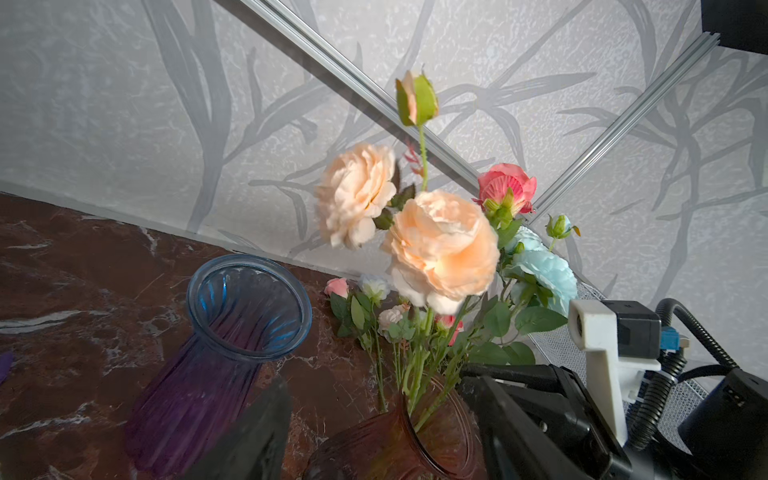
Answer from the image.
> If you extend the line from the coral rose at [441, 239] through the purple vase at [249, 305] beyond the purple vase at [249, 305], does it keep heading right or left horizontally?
Left.
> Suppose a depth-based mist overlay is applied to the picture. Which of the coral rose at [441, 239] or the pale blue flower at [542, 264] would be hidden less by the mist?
The coral rose.
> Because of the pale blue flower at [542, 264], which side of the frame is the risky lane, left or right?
Right.
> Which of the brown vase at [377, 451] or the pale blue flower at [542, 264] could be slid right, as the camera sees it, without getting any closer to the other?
The pale blue flower.
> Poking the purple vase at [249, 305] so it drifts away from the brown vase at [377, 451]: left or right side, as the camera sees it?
Right.
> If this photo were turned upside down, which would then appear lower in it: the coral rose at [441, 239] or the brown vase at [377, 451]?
The coral rose.
